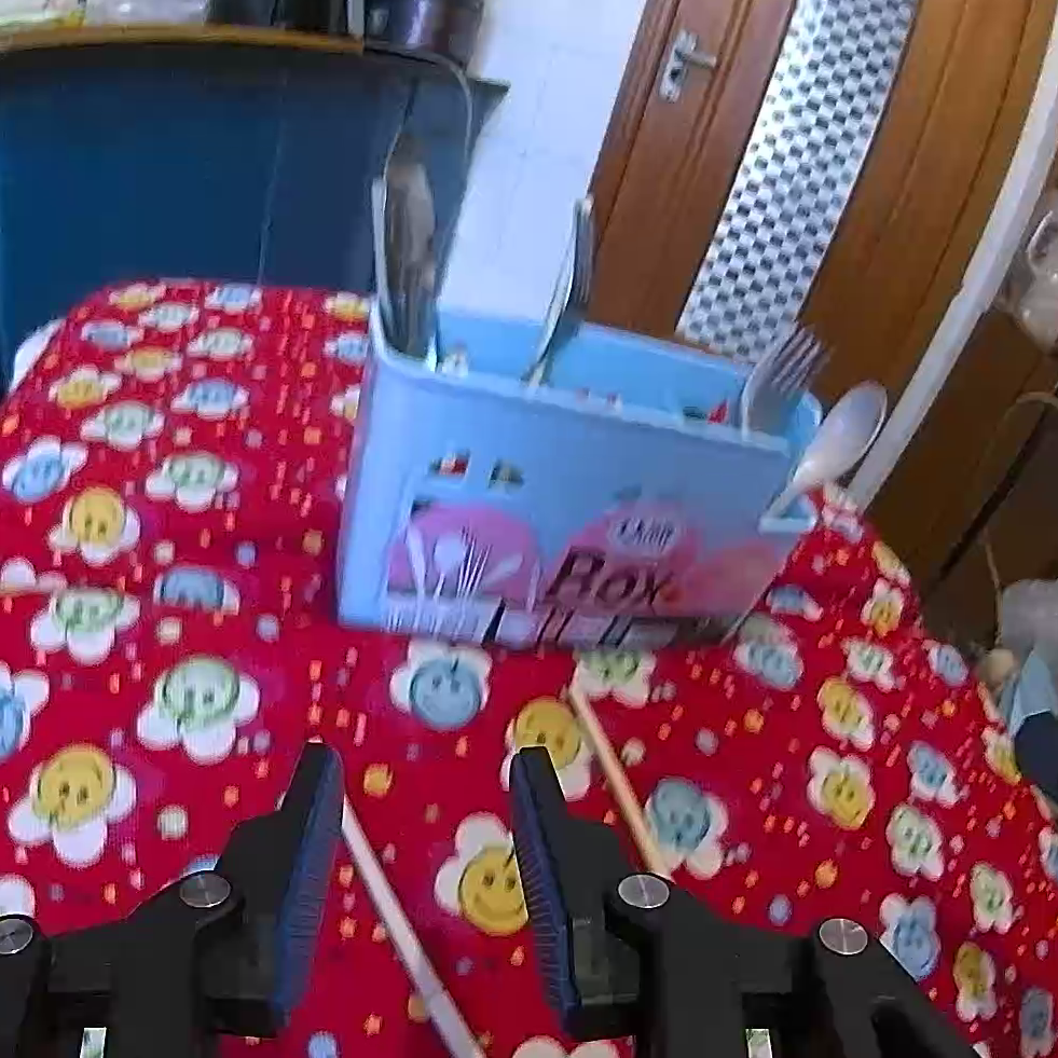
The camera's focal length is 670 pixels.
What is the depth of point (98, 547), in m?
0.257
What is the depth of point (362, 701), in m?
0.226
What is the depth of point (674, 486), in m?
0.212
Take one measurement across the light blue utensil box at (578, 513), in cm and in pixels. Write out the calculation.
Actual size ≈ 12.5 cm
Edges: (565, 643), (597, 327)
Size in the image = √((597 − 565)² + (643 − 327)²) = 318 px
